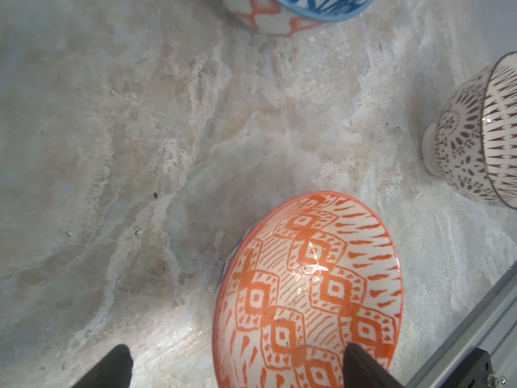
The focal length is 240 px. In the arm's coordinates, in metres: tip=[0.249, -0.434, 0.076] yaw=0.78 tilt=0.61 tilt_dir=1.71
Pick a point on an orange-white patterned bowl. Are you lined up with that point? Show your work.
Orange-white patterned bowl: pixel (310, 291)
Spot straight below the gripper: (197, 307)
Gap right in the image ≈ 0.080 m
Gap up in the image ≈ 0.004 m
Image right, in the arm's axes = (cos(yaw), sin(yaw)) = (cos(0.78), sin(0.78)) = (0.711, 0.703)
Image up, in the arm's axes = (-sin(yaw), cos(yaw)) = (-0.703, 0.711)
Move = gap right · image right + gap up · image up = 0.080 · (0.711, 0.703) + 0.004 · (-0.703, 0.711) = (0.054, 0.059) m
Target = tip + move = (0.249, -0.434) + (0.054, 0.059) = (0.303, -0.375) m
Distance to move = √(0.054² + 0.059²) = 0.080 m
Lined up (within 0.02 m)? 0.080 ≥ 0.02, so no
